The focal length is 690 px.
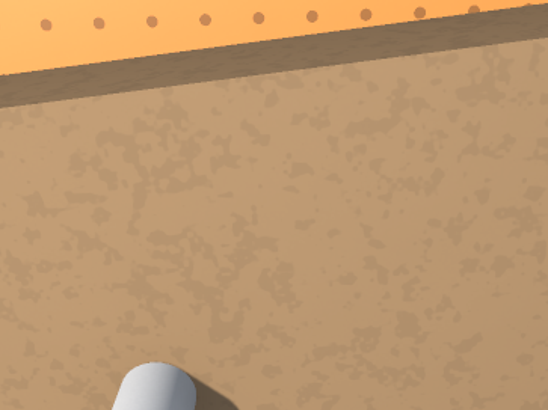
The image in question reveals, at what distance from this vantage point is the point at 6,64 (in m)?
0.174

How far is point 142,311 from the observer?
152 mm

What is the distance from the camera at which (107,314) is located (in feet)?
0.500

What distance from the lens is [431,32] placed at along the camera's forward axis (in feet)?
0.487

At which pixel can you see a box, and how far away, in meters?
[302,281], 0.148 meters

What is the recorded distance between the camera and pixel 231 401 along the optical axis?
0.161m

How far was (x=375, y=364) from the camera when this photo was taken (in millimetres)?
155
